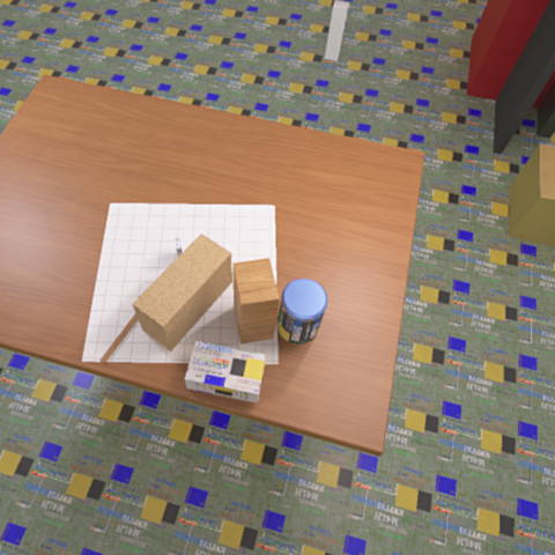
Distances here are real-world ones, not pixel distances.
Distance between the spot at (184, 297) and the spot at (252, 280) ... 0.119 m
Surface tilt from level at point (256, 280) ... 0°
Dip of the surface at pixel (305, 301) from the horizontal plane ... 0°
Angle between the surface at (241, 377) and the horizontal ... 0°
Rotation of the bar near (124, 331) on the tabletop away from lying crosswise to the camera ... 62°
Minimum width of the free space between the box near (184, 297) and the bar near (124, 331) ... 0.020 m
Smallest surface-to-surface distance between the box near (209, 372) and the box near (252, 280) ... 0.029 m
